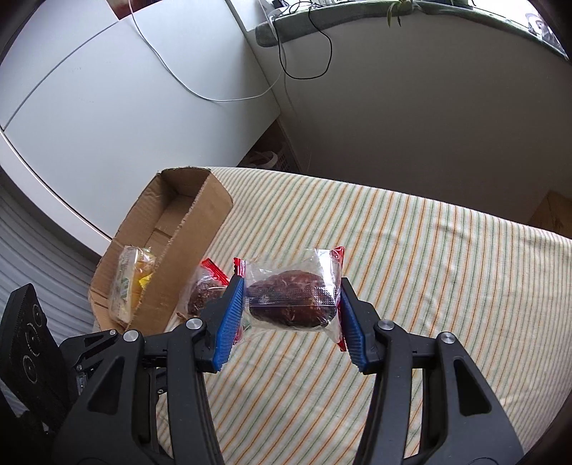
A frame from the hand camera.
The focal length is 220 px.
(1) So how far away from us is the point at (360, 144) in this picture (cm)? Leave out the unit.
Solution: 61.6
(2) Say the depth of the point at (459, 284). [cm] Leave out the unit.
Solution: 14.6
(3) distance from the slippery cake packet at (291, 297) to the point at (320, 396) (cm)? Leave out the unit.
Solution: 12.0
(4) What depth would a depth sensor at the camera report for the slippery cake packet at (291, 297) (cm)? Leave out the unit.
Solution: 9.8
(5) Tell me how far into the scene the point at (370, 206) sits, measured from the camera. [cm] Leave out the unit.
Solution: 22.4
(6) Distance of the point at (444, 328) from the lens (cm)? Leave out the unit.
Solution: 13.4
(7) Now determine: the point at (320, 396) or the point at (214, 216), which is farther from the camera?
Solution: point at (214, 216)
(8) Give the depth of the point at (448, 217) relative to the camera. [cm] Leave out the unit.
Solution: 18.1
